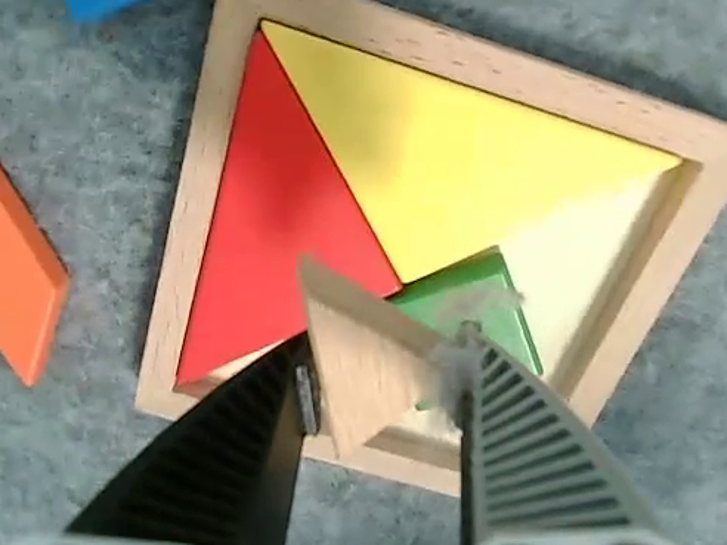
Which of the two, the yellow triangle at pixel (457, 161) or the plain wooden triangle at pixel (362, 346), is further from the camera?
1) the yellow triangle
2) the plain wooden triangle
1)
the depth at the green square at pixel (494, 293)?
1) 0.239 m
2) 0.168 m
2)
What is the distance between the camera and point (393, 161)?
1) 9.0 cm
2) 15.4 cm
2)
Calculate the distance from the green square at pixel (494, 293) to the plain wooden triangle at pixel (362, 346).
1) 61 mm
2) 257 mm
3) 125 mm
1)
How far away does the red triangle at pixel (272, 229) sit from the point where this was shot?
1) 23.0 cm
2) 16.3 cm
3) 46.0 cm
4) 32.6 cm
2)
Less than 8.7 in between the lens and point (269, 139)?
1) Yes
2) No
1)
